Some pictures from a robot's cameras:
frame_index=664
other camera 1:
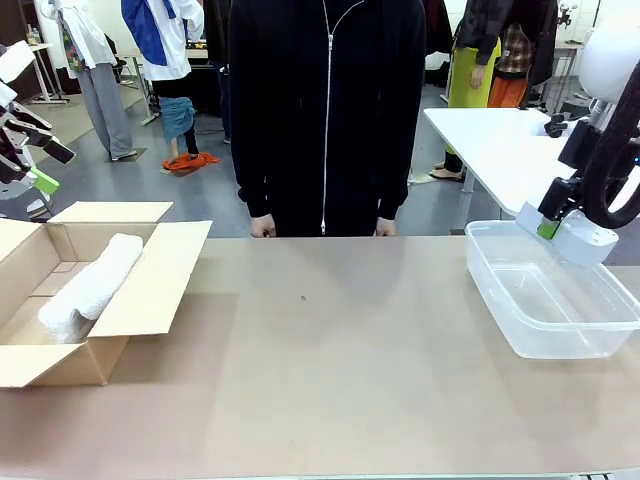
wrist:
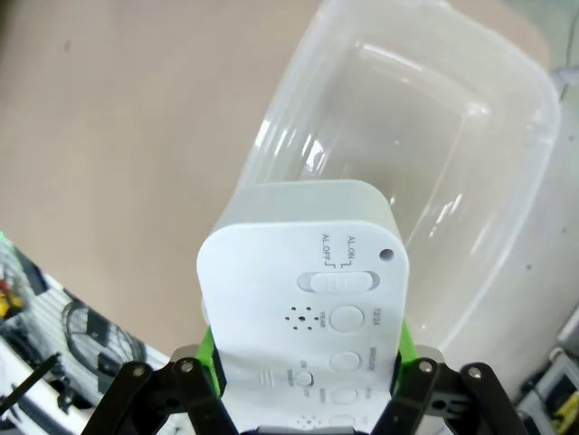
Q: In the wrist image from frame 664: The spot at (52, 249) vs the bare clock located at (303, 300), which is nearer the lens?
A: The bare clock located at (303, 300).
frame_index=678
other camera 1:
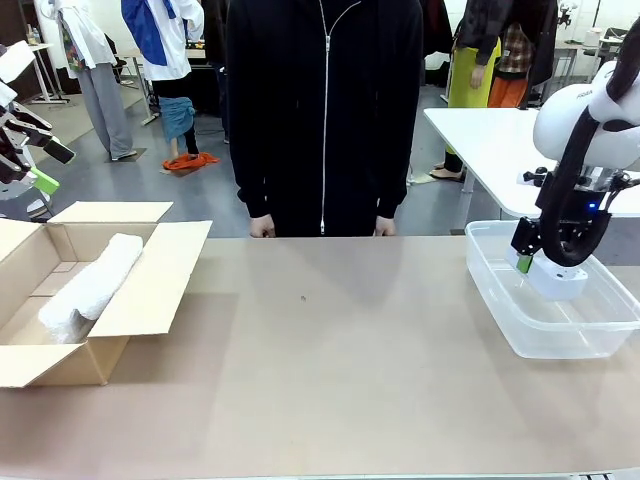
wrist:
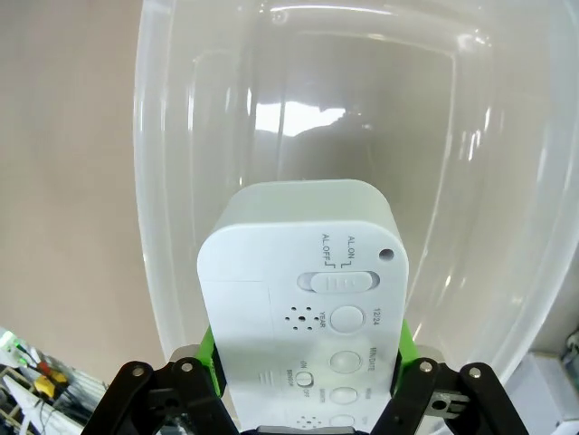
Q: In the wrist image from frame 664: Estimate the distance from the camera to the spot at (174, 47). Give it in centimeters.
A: About 32.2 cm.
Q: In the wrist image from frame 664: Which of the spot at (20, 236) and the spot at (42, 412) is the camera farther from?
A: The spot at (42, 412).
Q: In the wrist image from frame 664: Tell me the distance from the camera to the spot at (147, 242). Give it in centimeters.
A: About 38.9 cm.
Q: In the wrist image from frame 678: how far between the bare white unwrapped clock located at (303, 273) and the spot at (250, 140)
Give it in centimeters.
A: About 15.8 cm.
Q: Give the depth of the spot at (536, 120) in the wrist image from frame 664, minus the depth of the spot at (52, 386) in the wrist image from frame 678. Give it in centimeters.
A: -44.0 cm.
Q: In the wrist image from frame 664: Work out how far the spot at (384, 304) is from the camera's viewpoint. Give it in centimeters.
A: About 9.8 cm.
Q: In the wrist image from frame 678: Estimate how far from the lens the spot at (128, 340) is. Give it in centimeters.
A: About 34.7 cm.
